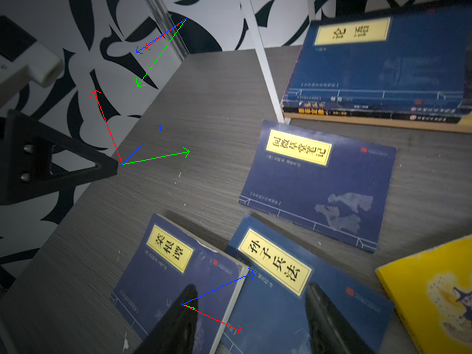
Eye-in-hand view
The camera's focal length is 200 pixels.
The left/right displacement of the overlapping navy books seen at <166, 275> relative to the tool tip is 11.6 cm to the left.
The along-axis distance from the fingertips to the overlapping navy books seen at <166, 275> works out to 12.9 cm.
